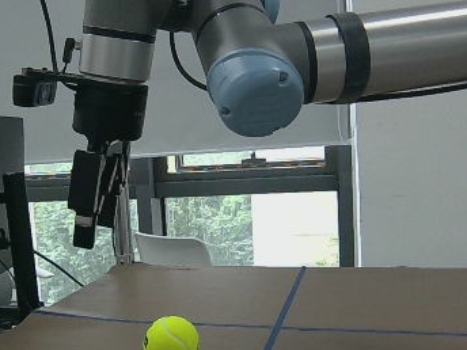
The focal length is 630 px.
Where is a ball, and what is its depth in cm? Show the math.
Location: (170, 342)
Edge pixels: (143, 345), (198, 345)
Apparent size = 198 - 143 = 55 px
Actual size: about 6.6 cm
Depth = focal length * actual size / apparent size = 630 * 6.6 / 55 = 75.6 cm
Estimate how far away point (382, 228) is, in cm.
231.0
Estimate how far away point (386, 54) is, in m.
0.53
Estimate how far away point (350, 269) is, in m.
1.20
